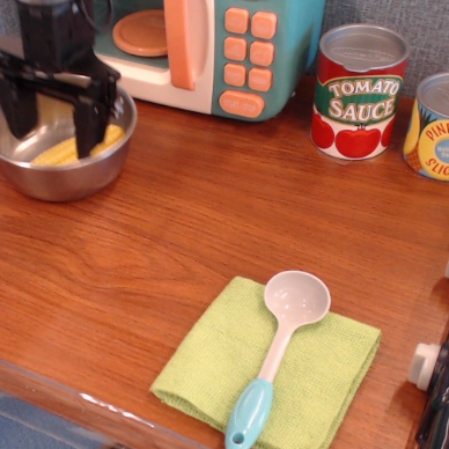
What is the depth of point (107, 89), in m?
0.459
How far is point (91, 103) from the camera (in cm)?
45.8
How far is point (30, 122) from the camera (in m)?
0.517
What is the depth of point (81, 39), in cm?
46.8
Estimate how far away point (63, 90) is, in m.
0.473
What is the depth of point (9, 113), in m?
0.496
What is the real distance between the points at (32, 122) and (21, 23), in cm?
8.9
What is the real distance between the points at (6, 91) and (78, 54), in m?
0.058
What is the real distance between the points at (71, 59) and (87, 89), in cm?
2.3
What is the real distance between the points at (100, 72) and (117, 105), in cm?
2.5
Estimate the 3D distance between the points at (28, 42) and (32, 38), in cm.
0.5
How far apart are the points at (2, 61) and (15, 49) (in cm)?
1.5
